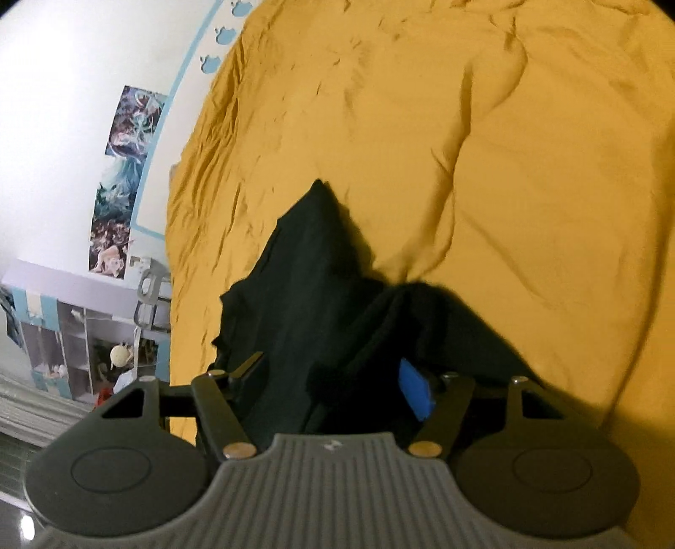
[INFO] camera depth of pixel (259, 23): 99.3 centimetres
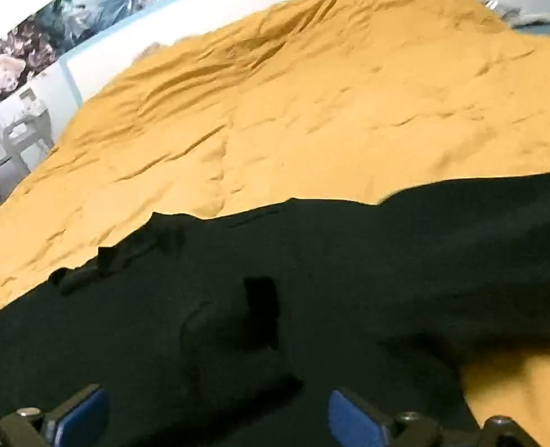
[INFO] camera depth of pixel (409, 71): 76.1 centimetres
